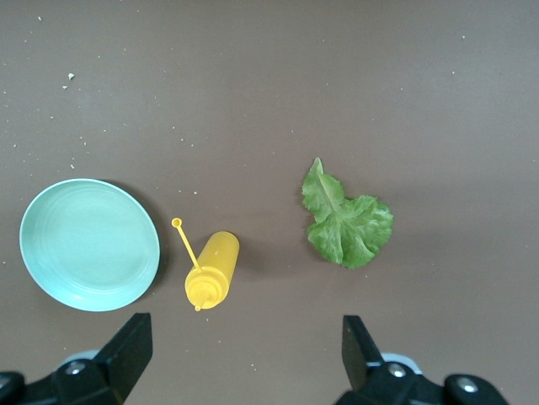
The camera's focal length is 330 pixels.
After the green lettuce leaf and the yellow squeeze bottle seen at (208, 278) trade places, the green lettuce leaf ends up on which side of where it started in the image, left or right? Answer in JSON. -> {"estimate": "left"}
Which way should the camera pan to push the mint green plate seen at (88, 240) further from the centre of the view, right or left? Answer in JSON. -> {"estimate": "right"}
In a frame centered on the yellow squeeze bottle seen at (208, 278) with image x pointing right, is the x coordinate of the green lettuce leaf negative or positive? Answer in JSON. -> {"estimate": "positive"}
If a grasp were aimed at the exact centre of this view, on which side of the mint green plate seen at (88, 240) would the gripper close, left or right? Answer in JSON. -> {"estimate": "right"}
